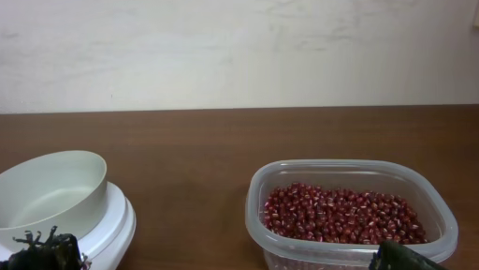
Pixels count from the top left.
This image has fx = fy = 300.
Fingertips to the bowl at (x=47, y=193), what's the distance (mm)?

319

State whether the scale at (x=105, y=243) appears left or right of the gripper.

left

